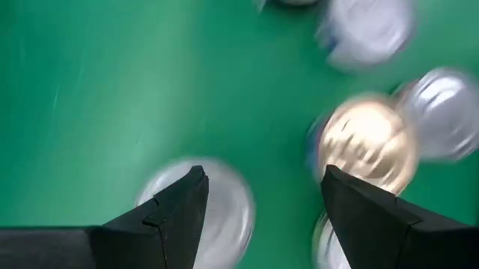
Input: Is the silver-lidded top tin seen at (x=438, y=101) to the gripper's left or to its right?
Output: right
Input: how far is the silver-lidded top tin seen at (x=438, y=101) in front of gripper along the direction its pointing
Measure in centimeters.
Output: 13.0 cm
